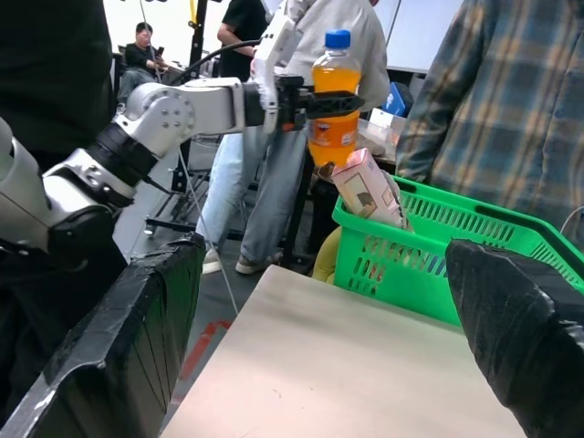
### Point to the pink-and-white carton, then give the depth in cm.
<370, 186>, 51.1 centimetres

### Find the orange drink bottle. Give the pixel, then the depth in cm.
<333, 132>, 45.2 centimetres

